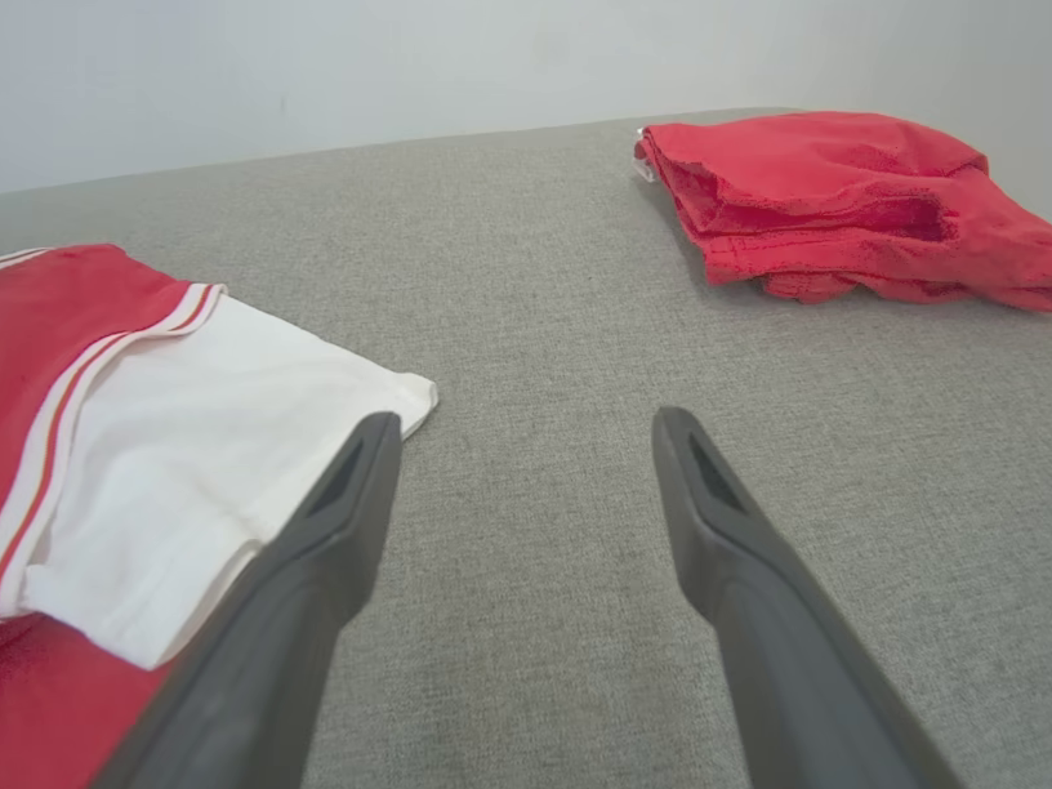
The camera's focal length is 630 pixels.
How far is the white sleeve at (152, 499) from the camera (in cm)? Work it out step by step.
Actual span: about 12.2 cm
Opposite edges: (35, 610), (322, 340)
Apparent span = sqrt((322 - 35)^2 + (610 - 340)^2) = 394 px
Distance = focal length * actual span / apparent span = 630 * 12.2 / 394 = 19.5 cm
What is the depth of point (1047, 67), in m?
0.67
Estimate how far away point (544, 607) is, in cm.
17.6
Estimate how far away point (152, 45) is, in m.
0.54
